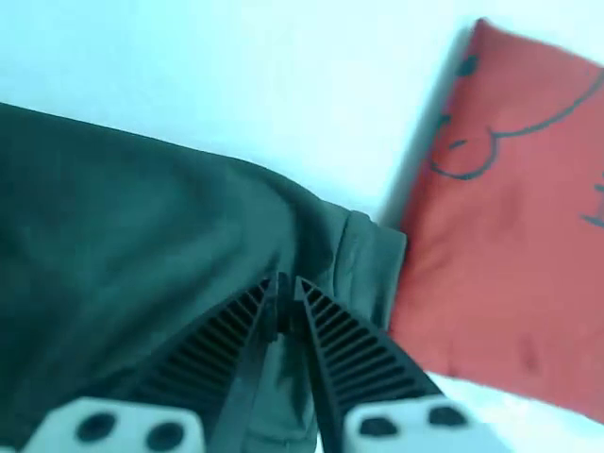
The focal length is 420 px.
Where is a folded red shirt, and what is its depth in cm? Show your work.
Pixel: (529, 226)
Endpoints: (497, 29), (497, 388)
Size in the image = 388 - 29 = 359 px
Real size ≈ 15.1 cm
Distance = focal length * real size / size in the image = 420 * 15.1 / 359 = 17.7 cm
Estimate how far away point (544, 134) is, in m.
0.169
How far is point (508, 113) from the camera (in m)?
0.169
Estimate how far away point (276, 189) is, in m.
0.180
